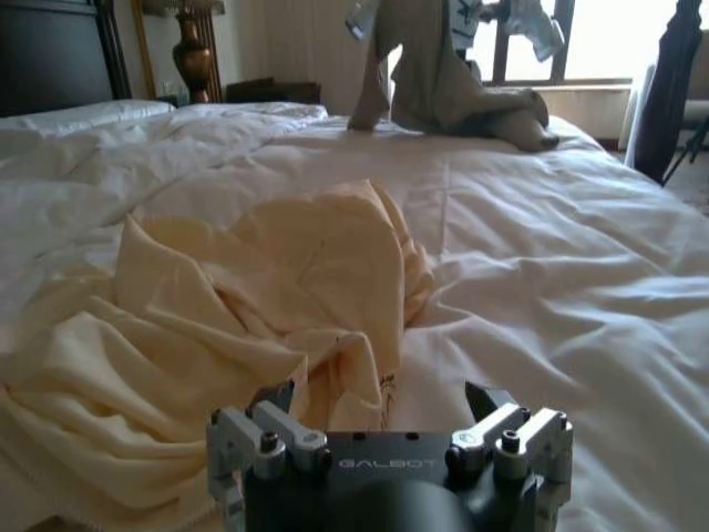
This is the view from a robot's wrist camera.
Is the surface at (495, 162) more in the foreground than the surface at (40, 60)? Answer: Yep.
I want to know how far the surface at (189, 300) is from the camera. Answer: Close to 33.0cm.
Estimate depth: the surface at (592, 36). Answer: That's 380.5cm.
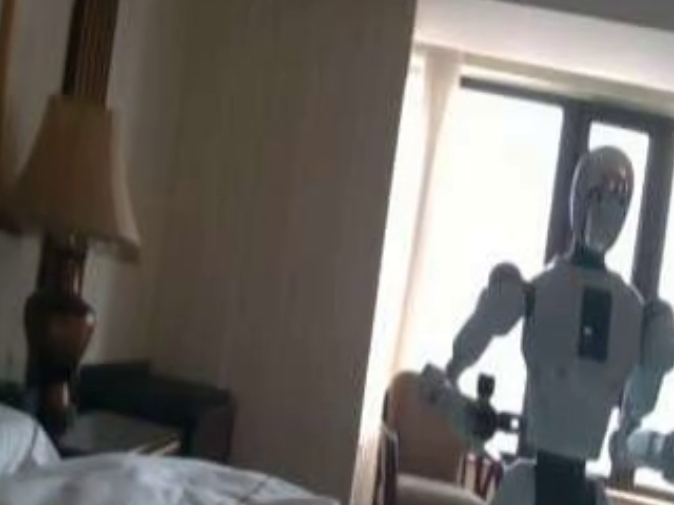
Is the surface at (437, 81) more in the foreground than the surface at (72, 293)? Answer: Nope.
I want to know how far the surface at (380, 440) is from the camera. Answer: Close to 356.3cm.
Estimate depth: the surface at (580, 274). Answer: That's 185.1cm.
